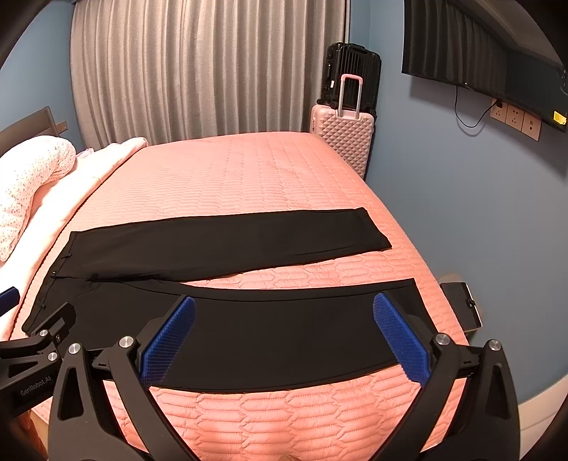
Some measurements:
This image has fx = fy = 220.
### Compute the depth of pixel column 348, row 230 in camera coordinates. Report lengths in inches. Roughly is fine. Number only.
21

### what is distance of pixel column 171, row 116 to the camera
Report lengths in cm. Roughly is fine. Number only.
143

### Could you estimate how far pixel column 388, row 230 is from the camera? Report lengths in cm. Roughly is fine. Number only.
55

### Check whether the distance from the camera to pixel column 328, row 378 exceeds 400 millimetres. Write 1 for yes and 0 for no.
0

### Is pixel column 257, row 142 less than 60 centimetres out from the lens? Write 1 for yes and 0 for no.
0

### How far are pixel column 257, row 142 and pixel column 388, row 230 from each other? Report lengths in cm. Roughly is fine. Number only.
83

